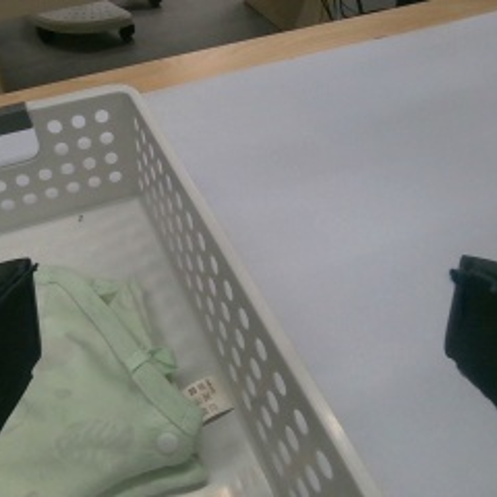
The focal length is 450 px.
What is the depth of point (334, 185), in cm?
33.2
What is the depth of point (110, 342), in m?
0.223
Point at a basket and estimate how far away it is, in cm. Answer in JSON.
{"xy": [48, 181], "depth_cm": 29.6}
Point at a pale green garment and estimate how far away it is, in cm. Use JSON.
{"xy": [100, 435], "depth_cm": 18.7}
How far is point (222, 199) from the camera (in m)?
0.326
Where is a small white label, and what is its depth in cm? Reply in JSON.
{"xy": [206, 392], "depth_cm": 22.9}
